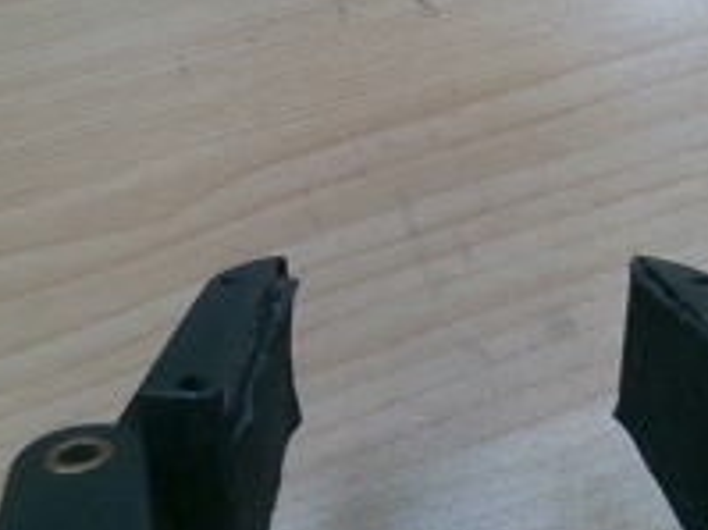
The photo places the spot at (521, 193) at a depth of 0.161 m.
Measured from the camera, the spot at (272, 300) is 0.095 m away.
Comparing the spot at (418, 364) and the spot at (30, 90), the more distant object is the spot at (30, 90).
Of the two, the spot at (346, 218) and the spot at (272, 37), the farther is the spot at (272, 37).
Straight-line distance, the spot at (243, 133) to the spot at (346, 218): 0.037 m.
